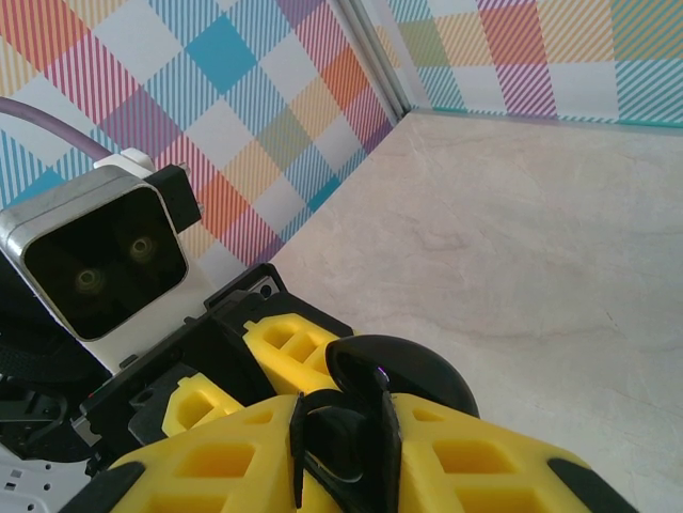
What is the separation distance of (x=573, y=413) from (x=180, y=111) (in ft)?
2.153

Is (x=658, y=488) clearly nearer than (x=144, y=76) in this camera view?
Yes

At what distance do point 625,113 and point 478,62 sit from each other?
0.754 ft

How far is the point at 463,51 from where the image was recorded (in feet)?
2.213

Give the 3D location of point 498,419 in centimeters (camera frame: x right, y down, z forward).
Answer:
(15.8, 15.6, 40.4)

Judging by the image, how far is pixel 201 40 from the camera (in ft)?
2.116

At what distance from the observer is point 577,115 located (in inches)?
24.10

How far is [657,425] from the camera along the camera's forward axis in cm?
34.0

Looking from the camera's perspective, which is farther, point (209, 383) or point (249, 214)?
point (249, 214)

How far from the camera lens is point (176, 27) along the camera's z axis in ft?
2.033

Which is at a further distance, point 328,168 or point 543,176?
point 328,168

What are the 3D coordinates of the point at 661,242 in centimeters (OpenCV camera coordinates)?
(33.6, -1.7, 43.0)

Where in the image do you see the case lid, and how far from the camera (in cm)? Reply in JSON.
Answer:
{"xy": [417, 374], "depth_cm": 10.1}

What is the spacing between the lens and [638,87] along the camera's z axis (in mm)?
520

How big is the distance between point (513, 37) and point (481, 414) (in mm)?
512

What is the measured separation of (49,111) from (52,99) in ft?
0.054

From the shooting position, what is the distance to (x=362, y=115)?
0.868m

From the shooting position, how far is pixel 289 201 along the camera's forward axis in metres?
0.829
